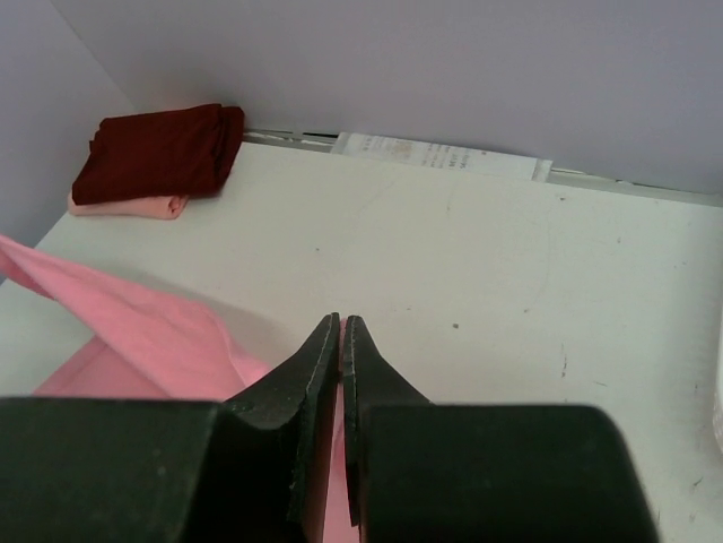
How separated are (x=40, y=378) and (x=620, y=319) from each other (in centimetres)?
70.0

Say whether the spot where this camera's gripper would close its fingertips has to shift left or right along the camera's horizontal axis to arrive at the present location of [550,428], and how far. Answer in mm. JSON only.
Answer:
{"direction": "right", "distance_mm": 21}

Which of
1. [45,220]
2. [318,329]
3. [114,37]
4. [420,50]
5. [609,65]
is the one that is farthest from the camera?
[45,220]

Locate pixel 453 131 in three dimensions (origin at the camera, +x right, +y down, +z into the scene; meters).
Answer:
(0.127, -0.203, 0.611)

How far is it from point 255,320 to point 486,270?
0.278 meters

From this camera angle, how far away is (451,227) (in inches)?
21.26

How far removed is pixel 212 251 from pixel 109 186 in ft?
0.696

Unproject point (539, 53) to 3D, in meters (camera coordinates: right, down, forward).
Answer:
(0.189, -0.239, 0.466)

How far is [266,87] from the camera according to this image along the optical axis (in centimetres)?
69.0

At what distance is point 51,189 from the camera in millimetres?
775

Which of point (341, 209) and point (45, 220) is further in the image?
point (45, 220)

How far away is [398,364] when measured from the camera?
46.3 centimetres

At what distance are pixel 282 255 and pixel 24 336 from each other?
1.311 ft

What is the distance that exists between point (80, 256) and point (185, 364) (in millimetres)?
408

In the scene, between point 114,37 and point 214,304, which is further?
point 114,37

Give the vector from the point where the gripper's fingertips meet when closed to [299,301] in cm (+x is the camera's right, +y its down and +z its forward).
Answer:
(-6.9, 1.1, 38.9)

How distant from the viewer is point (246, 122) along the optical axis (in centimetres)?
78.5

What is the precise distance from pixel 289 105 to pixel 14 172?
468 millimetres

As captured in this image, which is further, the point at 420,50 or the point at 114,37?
the point at 114,37

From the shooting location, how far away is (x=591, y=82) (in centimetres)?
46.8

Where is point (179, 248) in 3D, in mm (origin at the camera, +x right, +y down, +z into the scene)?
(-268, -44, 645)

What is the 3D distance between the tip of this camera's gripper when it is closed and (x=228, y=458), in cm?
11.4

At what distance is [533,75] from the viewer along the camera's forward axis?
1.608ft

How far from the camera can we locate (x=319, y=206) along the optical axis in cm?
61.7

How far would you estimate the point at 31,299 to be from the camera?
0.666 metres

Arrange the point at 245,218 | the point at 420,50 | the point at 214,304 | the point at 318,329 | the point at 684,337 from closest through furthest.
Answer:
the point at 318,329
the point at 684,337
the point at 420,50
the point at 214,304
the point at 245,218

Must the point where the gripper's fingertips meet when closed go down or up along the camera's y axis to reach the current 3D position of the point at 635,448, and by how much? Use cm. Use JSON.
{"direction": "down", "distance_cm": 12.6}
